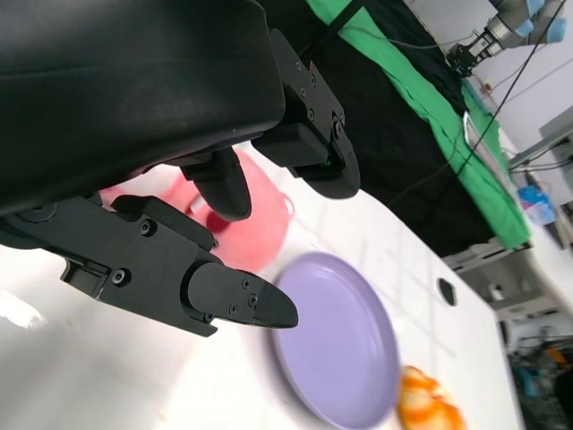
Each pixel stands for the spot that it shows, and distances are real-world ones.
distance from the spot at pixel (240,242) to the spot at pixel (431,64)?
103.7 centimetres

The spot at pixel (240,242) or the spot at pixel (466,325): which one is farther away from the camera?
The spot at pixel (466,325)

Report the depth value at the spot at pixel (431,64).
107.7 centimetres

